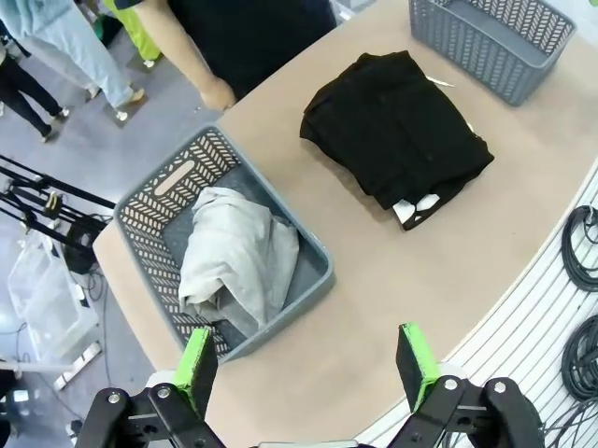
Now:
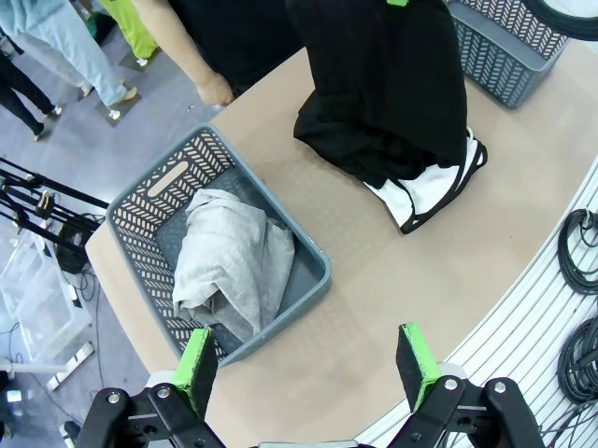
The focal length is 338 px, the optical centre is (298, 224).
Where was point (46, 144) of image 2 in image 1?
[54, 145]
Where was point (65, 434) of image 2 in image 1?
[72, 433]
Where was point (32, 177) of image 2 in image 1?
[40, 178]
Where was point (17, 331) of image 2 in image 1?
[24, 331]
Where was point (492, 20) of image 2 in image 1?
[494, 18]
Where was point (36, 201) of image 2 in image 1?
[44, 201]
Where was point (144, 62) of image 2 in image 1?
[151, 63]
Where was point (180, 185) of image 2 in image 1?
[187, 183]
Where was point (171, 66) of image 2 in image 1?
[176, 69]
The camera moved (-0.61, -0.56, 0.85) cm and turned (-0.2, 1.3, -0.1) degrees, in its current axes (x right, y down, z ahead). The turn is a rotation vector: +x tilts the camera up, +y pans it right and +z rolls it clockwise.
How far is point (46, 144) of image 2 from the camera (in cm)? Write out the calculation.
Same point in image 1: (54, 145)
Lens distortion: too large to triangulate
Estimated depth ≈ 213.0 cm
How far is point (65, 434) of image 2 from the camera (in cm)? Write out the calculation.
Same point in image 1: (72, 433)
Lens distortion: too large to triangulate
Estimated depth ≈ 132.8 cm
